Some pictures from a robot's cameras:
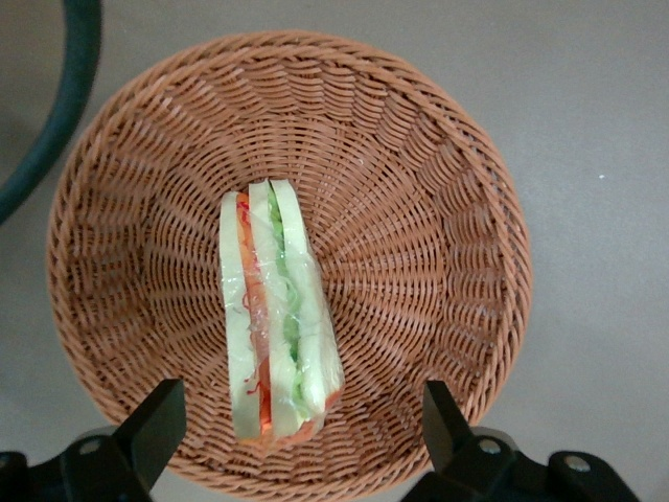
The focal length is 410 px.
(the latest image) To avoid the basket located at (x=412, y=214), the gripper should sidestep left.
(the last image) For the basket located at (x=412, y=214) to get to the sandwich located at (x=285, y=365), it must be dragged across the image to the left.
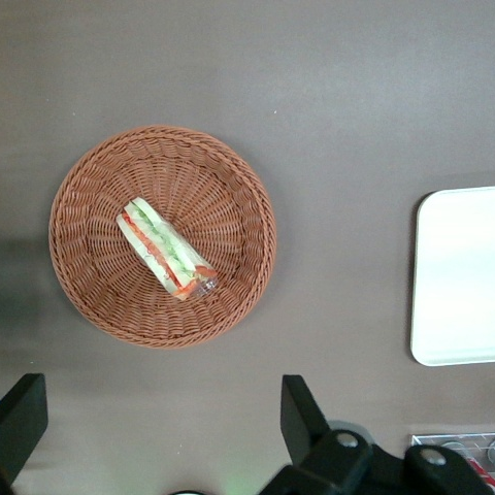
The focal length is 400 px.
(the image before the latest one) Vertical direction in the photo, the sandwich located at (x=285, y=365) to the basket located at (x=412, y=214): up.
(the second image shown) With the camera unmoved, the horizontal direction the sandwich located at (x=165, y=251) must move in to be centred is right.
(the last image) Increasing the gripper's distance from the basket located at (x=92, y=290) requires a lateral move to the right.
